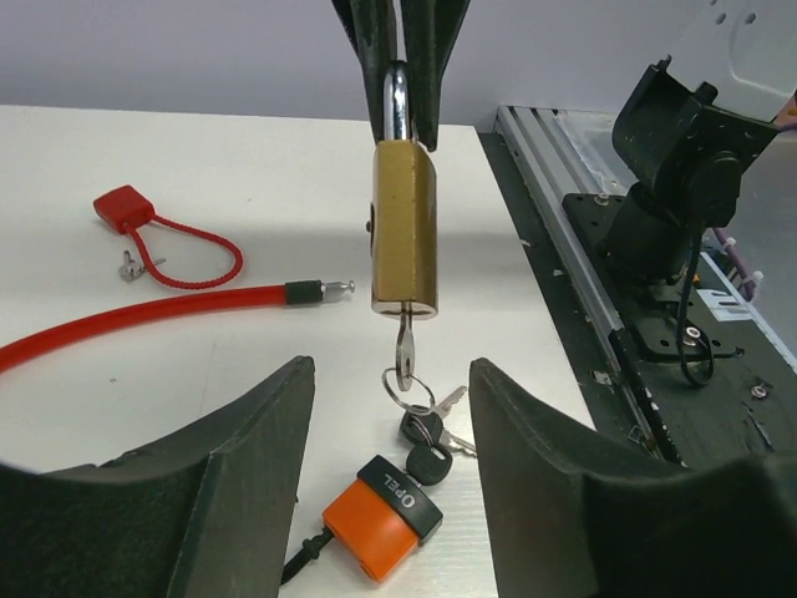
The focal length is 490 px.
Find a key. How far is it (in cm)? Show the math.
Location: (427, 466)
Opposite edges: (406, 464), (451, 464)
Apparent span = 451 − 406 = 45 px
Actual span ≈ 2.4 cm
Distance = focal length × actual span / apparent span = 490 × 2.4 / 45 = 26.1 cm
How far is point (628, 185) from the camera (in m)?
0.504
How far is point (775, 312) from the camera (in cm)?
38.6
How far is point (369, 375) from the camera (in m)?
0.308
